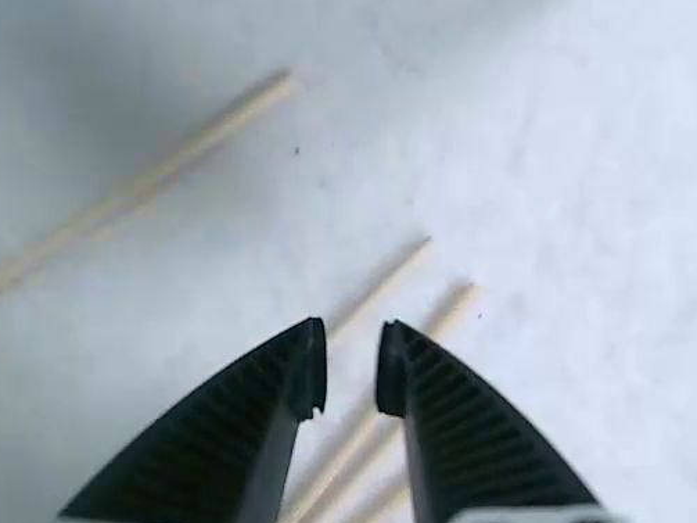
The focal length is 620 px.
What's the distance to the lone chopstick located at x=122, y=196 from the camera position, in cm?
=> 20.6 centimetres.
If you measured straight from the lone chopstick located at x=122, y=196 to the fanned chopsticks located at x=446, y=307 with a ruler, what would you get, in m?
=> ~0.111 metres
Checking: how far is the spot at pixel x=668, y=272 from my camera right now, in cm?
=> 19.2 centimetres from the camera.
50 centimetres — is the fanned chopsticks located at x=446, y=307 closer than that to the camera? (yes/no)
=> Yes
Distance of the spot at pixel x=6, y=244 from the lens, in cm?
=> 21.1 centimetres, roughly.
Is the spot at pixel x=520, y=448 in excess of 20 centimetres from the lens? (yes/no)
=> No
